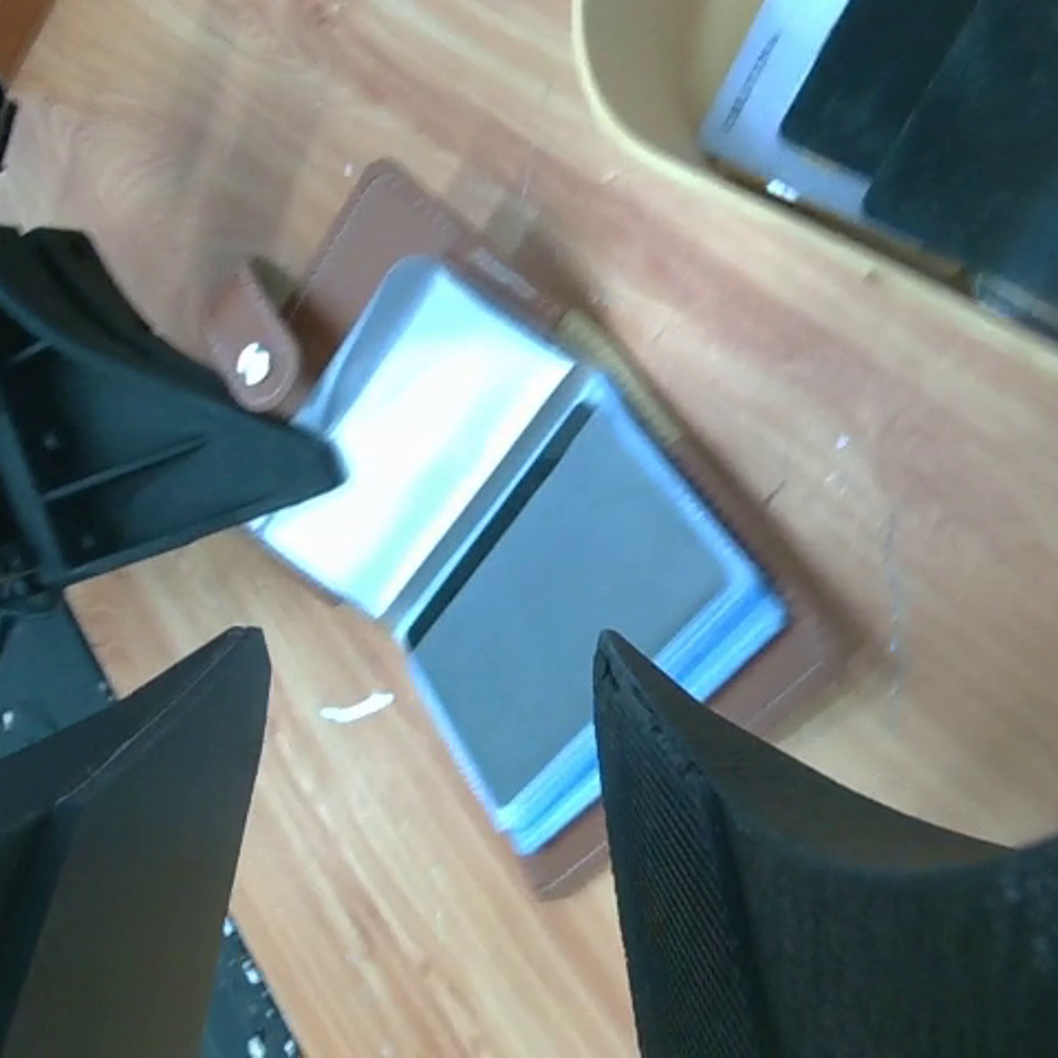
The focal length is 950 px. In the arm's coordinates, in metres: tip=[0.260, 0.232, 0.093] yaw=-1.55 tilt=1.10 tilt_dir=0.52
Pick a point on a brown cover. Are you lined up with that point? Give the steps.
Brown cover: at (393, 225)
Going straight down, the gripper lands at: (682, 623)
Offset right in the image ≈ -0.054 m
Offset up in the image ≈ 0.091 m
Image right, in the arm's axes = (cos(yaw), sin(yaw)) = (cos(-1.55), sin(-1.55)) = (0.021, -1.000)
Image up, in the arm's axes = (-sin(yaw), cos(yaw)) = (1.000, 0.021)
Move = offset right * image right + offset up * image up = -0.054 * (0.021, -1.000) + 0.091 * (1.000, 0.021) = (0.090, 0.056) m
New position = tip + move = (0.260, 0.232) + (0.090, 0.056) = (0.350, 0.288) m
Distance to move = sqrt(0.090^2 + 0.056^2) = 0.106 m
Lined up (within 0.02 m)? 0.106 >= 0.02, so no
